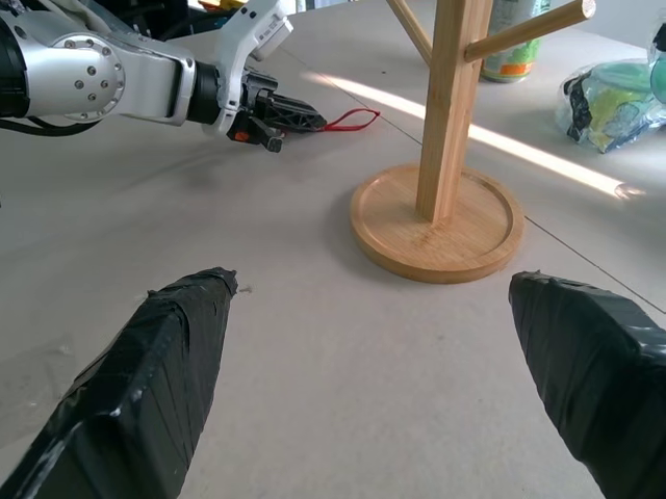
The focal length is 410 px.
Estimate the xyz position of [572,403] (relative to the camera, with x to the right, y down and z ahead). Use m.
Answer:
(0.044, 0.028, 0.073)

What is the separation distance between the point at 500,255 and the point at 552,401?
0.20 m

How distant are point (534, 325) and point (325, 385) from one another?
0.506 feet

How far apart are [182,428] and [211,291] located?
1.09 inches

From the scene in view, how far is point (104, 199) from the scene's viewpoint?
358 millimetres

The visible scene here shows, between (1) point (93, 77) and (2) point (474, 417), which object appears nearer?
(2) point (474, 417)

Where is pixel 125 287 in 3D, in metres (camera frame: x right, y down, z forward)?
(-0.139, 0.027, 0.282)

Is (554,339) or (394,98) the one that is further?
(394,98)

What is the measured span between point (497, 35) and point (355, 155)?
0.20 metres

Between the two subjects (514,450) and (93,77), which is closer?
(514,450)

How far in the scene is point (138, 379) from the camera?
0.06 metres

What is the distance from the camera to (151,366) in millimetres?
60

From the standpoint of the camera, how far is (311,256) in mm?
295

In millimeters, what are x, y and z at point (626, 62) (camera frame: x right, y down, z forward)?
(270, -167, 364)

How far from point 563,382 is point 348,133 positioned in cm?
37.0

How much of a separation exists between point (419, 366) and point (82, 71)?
28.1 centimetres

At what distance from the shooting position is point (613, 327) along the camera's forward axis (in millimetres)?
66

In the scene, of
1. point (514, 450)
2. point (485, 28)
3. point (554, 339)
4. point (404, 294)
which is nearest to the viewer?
point (554, 339)

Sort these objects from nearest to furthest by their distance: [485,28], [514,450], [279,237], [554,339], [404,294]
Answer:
[554,339], [514,450], [485,28], [404,294], [279,237]

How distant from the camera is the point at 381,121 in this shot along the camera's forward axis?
1.418 feet

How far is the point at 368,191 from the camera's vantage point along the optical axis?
0.33m

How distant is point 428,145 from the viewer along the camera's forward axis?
0.880 feet

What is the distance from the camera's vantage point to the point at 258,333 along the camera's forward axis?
0.823 ft
